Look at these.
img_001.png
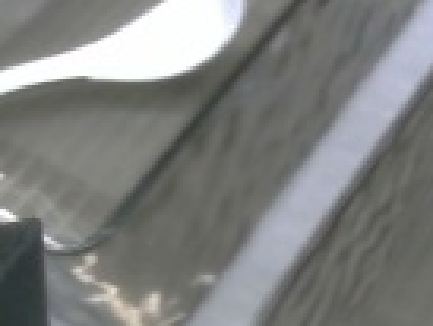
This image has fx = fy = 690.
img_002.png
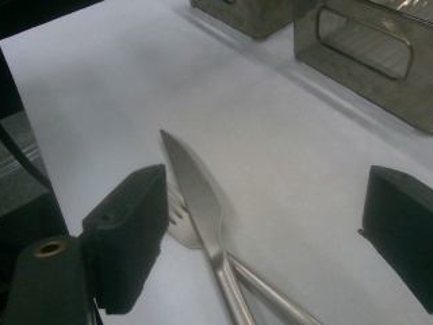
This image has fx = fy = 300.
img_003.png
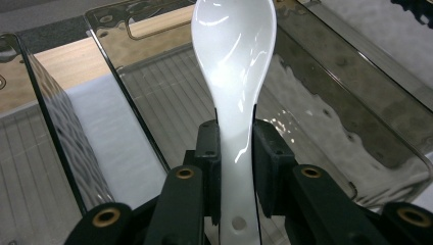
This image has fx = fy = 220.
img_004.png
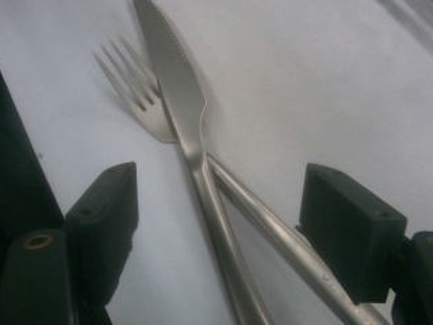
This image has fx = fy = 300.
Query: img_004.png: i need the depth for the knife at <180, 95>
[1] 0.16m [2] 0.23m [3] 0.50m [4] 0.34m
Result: [1] 0.16m
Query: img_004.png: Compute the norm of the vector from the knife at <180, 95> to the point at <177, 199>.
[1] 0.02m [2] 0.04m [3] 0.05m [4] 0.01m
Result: [3] 0.05m
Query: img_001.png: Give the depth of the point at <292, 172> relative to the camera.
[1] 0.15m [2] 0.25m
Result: [2] 0.25m
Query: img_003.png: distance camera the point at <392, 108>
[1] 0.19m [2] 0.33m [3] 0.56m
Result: [1] 0.19m
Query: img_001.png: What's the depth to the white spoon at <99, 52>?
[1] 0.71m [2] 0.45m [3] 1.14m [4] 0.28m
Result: [4] 0.28m
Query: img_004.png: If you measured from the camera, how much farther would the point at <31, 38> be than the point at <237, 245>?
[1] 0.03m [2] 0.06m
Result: [1] 0.03m
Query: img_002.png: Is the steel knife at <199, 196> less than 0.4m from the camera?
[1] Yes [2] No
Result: [1] Yes
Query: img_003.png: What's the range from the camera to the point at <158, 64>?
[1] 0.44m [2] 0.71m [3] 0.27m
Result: [3] 0.27m
